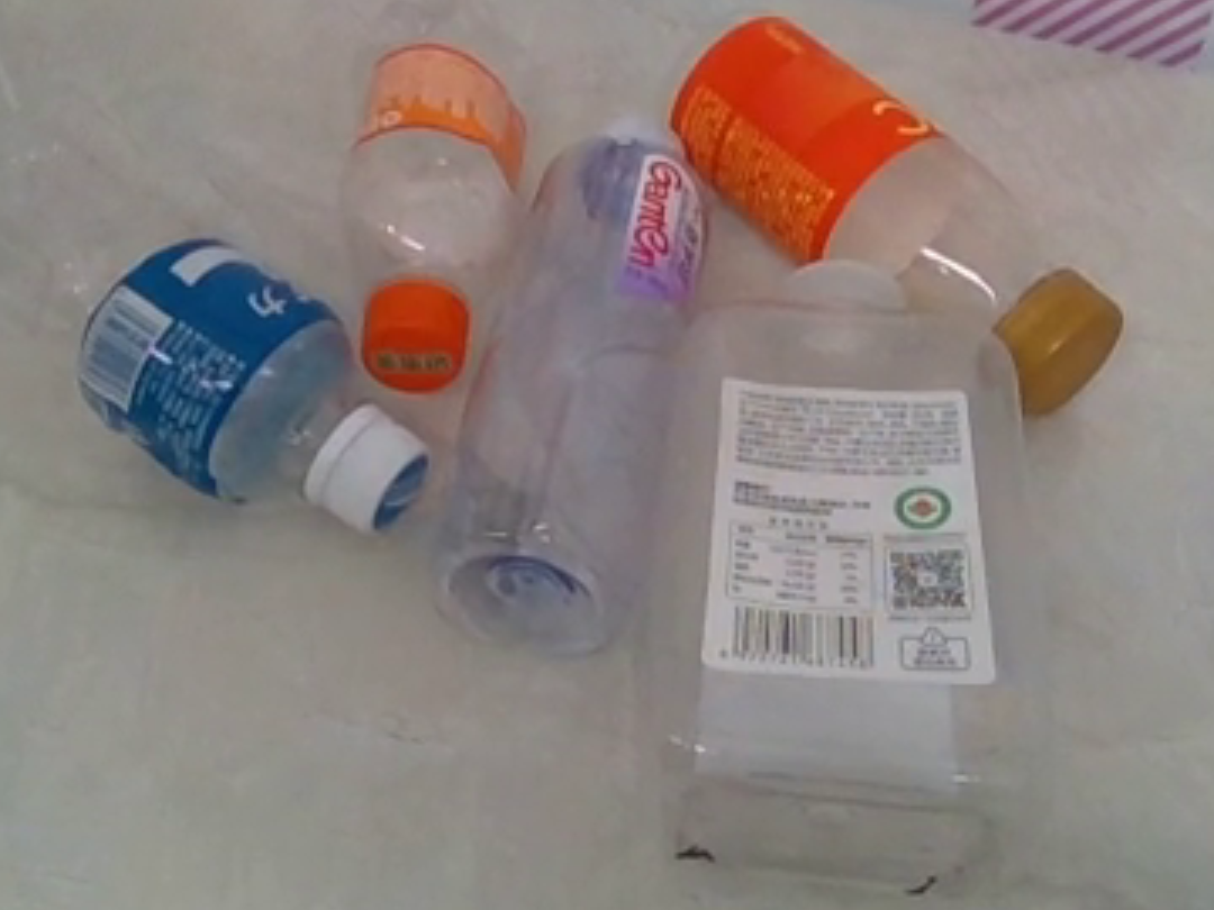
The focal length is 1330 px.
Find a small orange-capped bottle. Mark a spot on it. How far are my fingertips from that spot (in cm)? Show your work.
Where the fingertips would meet: pixel (591, 898), depth: about 9.3 cm
Small orange-capped bottle: pixel (433, 166), depth: about 39.7 cm
Ahead = object depth - fingertip depth = 39.7 - 9.3 = 30.4 cm
Right of the fingertips: about -4.3 cm
Down from the fingertips: about -10.4 cm
Straight-line distance = sqrt(ahead^2 + right^2 + down^2) = sqrt(30.4^2 + (-4.3)^2 + (-10.4)^2) = 32.4 cm
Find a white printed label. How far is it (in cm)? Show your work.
Pixel: (844, 578)
Edge pixels: (713, 524), (979, 540)
Size in pixels = sqrt((979 - 713)^2 + (540 - 524)^2) = 266 px
Real size: about 5.9 cm
Distance from the camera = focal length * real size / size in pixels = 1330 * 5.9 / 266 = 29.5 cm
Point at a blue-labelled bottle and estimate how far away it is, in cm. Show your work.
Pixel: (224, 369)
Edge pixels: (104, 301), (417, 493)
Size in pixels = sqrt((417 - 104)^2 + (493 - 301)^2) = 367 px
Real size: about 9.7 cm
Distance from the camera = focal length * real size / size in pixels = 1330 * 9.7 / 367 = 35.2 cm
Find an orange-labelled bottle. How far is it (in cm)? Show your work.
Pixel: (824, 160)
Edge pixels: (693, 68), (1103, 363)
Size in pixels = sqrt((1103 - 693)^2 + (363 - 68)^2) = 505 px
Real size: about 15.4 cm
Distance from the camera = focal length * real size / size in pixels = 1330 * 15.4 / 505 = 40.6 cm
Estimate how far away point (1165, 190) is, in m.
0.455
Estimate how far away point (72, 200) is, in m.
0.482
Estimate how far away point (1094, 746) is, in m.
0.315
